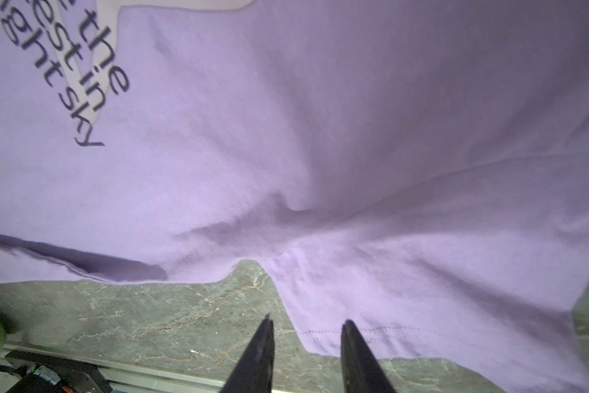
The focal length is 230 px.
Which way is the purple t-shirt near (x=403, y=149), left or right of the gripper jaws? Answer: right
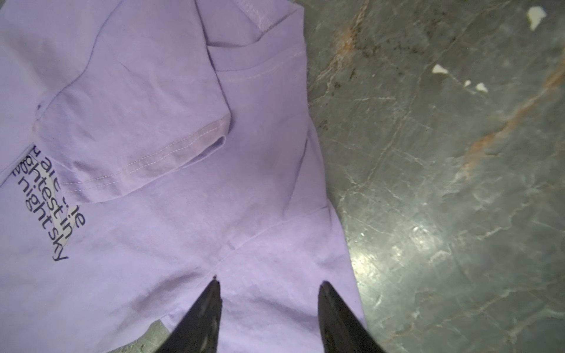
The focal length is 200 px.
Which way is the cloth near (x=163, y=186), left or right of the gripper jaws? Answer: left
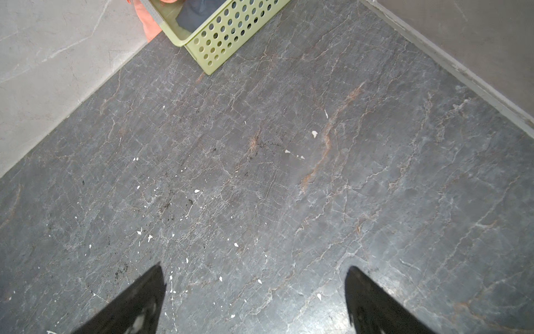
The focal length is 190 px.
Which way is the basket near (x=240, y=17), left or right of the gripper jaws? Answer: left
